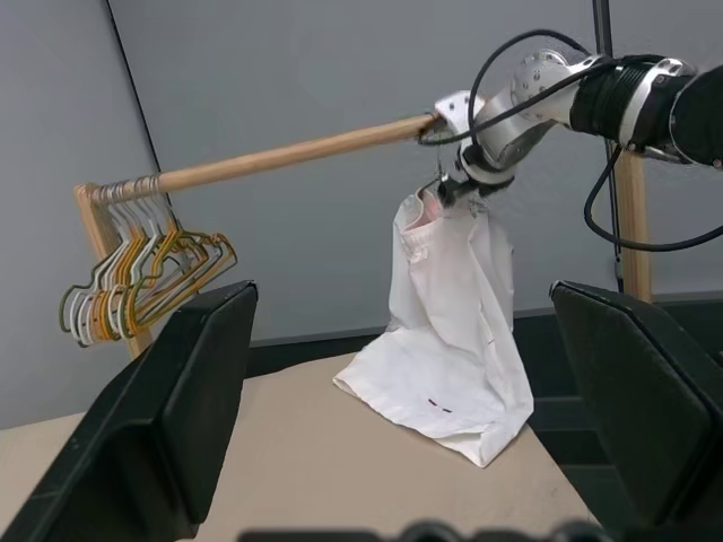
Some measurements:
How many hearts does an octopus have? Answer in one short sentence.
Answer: An octopus has three hearts.
Give the 3D distance separating the point at [393, 490] and the wooden rod seen at [284, 153]. In mm, please. Reply in plain English.
Answer: I'd say 453 mm.
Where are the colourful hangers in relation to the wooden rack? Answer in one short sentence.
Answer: The hangers are hanging on the left end of the rack's wooden bar.
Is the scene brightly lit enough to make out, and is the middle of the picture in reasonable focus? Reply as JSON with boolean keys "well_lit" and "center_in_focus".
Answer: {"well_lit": true, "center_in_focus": true}
Need depth of the point at [199, 267] from the camera. In mm, please. Reply in plain English.
Answer: Around 692 mm.
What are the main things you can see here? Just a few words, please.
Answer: Robot arm, white cloth garment, hangers, wooden rack, table, black gripper fingers
